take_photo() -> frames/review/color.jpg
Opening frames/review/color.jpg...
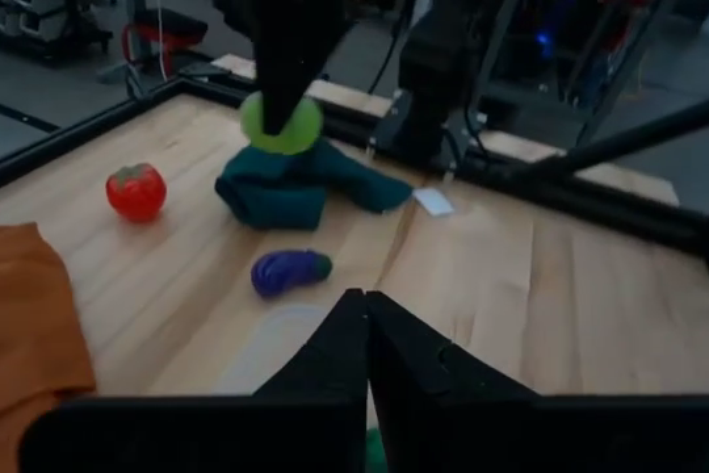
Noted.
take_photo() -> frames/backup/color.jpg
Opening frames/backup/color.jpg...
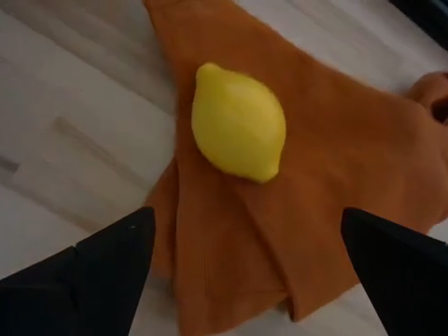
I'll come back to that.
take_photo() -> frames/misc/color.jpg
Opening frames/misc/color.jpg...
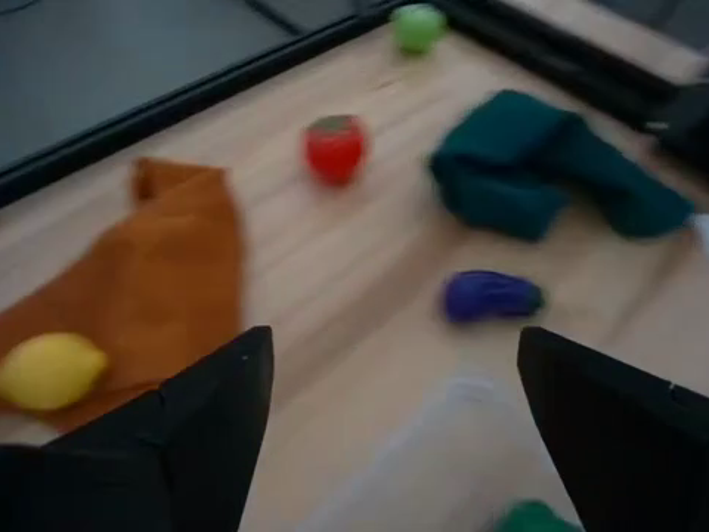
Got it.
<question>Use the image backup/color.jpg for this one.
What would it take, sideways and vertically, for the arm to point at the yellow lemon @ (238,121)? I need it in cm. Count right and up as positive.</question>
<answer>-0.3, 3.0</answer>
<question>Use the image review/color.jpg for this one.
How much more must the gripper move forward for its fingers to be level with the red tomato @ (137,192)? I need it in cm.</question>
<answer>29.0</answer>
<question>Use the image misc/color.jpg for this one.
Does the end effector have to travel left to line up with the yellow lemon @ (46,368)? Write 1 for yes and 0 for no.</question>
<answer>1</answer>
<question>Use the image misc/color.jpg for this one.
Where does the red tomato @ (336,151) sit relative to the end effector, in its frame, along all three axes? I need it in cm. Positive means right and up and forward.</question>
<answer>-2.6, 1.5, 28.7</answer>
